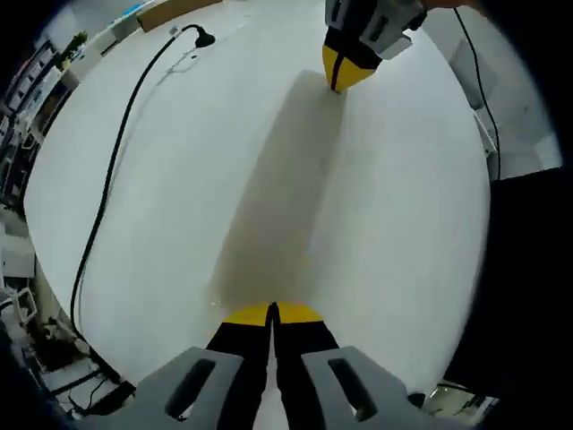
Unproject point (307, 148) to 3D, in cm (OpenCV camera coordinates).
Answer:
(2.8, -6.4, 17.0)

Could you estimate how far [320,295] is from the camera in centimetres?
14.6

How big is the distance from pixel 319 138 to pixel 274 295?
15.0 centimetres

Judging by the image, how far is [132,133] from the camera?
175mm

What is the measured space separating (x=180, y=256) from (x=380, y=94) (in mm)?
305

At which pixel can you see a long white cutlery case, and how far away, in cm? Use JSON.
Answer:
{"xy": [286, 188], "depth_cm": 16.2}

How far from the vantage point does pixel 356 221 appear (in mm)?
158

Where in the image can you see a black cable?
(115, 152)

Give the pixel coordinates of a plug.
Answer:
(204, 38)

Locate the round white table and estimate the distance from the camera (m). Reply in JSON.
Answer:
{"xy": [421, 224], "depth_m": 0.159}

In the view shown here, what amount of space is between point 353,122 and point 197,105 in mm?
180

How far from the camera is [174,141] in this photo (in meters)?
0.171

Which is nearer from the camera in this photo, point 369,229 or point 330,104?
point 369,229

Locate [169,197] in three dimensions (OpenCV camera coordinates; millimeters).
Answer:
(-104, -18, 160)

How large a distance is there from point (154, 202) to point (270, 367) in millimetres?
194

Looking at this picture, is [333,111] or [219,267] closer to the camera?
[219,267]

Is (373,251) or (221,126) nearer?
(373,251)

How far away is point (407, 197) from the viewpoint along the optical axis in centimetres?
16.4

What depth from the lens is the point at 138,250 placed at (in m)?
0.150

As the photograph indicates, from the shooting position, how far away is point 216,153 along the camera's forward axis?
16.8 centimetres

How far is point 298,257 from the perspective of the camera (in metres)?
0.152
